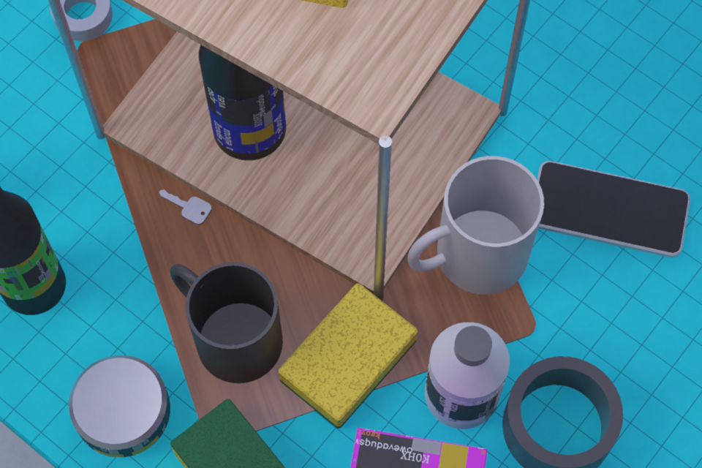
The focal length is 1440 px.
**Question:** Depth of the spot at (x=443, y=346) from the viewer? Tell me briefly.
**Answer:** Roughly 1.18 meters.

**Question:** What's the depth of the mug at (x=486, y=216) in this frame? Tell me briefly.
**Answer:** Roughly 1.34 meters.

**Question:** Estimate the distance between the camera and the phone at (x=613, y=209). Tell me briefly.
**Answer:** That's 1.34 meters.

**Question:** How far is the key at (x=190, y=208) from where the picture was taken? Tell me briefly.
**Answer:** 1.34 meters.

